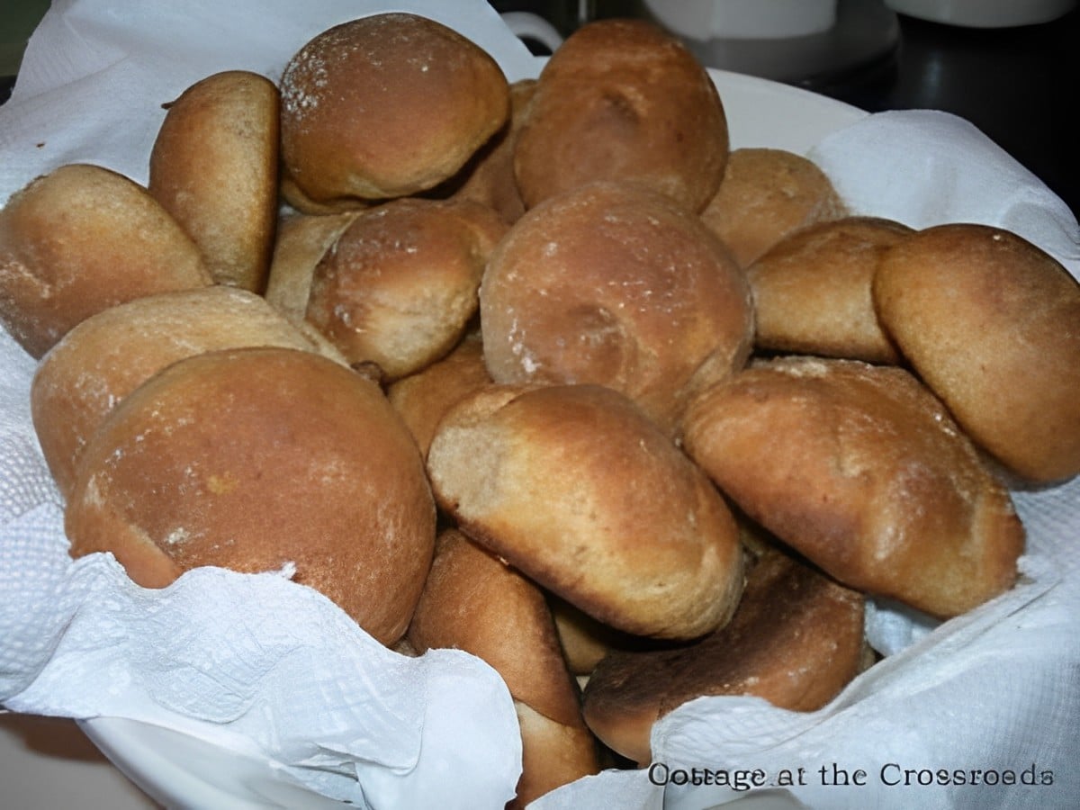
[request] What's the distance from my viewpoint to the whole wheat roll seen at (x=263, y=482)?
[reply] 12.0 inches
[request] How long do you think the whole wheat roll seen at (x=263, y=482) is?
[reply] 2.8 inches
